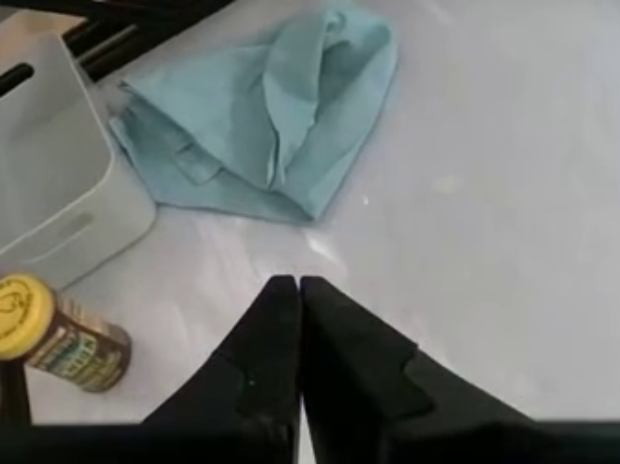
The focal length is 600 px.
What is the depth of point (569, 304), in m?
0.34
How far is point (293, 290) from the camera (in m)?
0.10
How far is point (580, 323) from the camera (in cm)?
33.7
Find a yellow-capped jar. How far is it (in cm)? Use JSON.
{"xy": [34, 324], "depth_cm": 33.8}
